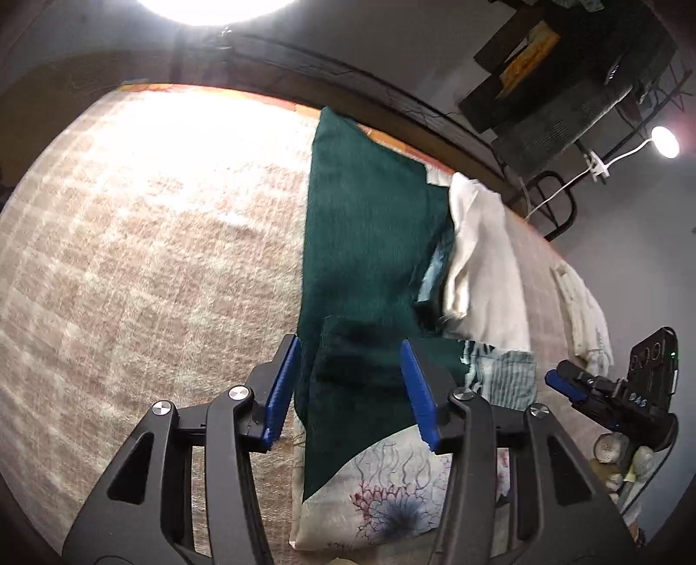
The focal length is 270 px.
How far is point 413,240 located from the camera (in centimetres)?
24.1

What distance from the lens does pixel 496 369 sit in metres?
0.21

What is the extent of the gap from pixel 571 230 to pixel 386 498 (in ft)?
5.11

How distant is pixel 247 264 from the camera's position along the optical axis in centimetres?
17.6

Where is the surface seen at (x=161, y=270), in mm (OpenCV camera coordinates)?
(-125, -4, 148)

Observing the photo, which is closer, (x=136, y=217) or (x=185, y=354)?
(x=185, y=354)

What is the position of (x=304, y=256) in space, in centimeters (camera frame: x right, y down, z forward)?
(-3.2, -1.4, 19.4)

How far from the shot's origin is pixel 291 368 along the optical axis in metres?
0.10

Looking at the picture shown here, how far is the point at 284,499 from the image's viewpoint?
4.45 inches

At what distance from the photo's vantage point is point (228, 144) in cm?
22.0

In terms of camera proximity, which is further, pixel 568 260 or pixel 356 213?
pixel 568 260

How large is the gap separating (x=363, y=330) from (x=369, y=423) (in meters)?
0.06

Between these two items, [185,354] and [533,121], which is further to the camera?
[533,121]

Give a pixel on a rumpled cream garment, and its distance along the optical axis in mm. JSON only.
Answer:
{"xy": [482, 260], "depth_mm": 294}

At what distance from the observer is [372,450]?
0.14 metres

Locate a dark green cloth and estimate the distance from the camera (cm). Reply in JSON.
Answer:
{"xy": [365, 260], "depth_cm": 21.0}

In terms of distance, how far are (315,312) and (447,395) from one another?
0.11 meters

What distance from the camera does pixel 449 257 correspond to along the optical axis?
0.23 metres

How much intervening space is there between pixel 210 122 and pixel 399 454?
346 mm
